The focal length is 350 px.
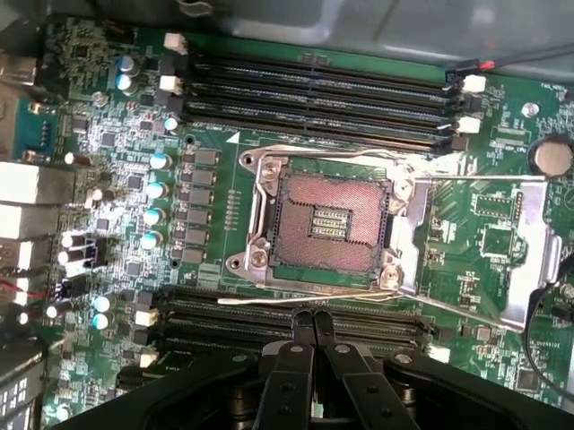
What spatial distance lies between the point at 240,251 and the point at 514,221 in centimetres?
14.9

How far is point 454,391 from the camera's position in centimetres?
8.4

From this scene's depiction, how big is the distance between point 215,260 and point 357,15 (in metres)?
0.136

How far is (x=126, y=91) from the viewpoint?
0.599 ft

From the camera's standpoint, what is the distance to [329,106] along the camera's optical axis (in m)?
0.185

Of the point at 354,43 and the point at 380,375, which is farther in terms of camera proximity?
the point at 354,43

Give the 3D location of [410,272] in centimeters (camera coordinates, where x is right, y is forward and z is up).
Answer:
(6.3, 17.8, -2.7)

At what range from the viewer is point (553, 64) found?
172 mm

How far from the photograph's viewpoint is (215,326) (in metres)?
0.190

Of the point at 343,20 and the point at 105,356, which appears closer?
the point at 343,20

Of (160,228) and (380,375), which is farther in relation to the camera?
(160,228)

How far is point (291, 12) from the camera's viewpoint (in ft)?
0.539

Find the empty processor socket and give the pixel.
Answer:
[326,219]

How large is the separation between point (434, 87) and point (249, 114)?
0.321 ft

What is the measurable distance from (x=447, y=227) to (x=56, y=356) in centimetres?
22.4

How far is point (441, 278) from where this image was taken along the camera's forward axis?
0.627 feet

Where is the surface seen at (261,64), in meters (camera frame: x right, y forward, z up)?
(-0.013, 0.183, 0.081)

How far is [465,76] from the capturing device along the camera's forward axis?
0.176 metres
